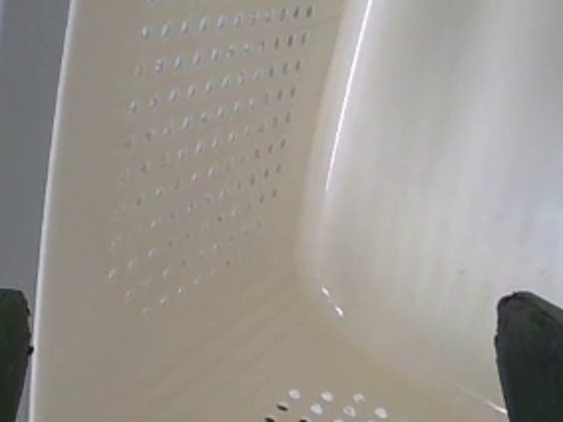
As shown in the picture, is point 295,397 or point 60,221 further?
point 295,397

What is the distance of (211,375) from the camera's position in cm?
31.3

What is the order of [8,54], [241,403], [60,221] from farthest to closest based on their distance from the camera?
[241,403], [60,221], [8,54]

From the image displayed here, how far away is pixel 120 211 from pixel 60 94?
0.163ft

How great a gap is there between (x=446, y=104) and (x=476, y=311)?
8.7 centimetres

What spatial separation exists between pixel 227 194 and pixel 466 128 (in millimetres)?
102

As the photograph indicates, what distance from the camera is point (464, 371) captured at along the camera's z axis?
1.209 feet

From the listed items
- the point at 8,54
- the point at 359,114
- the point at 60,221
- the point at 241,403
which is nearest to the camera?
the point at 8,54

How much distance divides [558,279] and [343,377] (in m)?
0.096

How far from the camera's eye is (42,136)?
0.203m

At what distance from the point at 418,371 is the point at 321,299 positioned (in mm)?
53

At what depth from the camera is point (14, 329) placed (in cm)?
14.1

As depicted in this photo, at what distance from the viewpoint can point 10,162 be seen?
0.646 ft

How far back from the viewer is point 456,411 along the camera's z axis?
37.3 centimetres

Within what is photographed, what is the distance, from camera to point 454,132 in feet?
1.125

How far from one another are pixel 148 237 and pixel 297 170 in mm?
110

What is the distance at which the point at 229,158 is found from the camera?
11.72 inches

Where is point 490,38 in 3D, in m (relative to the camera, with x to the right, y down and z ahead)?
(0.079, -0.065, 0.327)

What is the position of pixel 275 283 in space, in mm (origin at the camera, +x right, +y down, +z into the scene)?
(-3, 30, 363)

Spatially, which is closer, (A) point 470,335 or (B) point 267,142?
(B) point 267,142

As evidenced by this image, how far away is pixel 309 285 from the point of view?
1.265ft

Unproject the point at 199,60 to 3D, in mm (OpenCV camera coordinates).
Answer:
(-25, -45, 257)

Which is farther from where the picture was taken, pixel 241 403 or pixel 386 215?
pixel 386 215
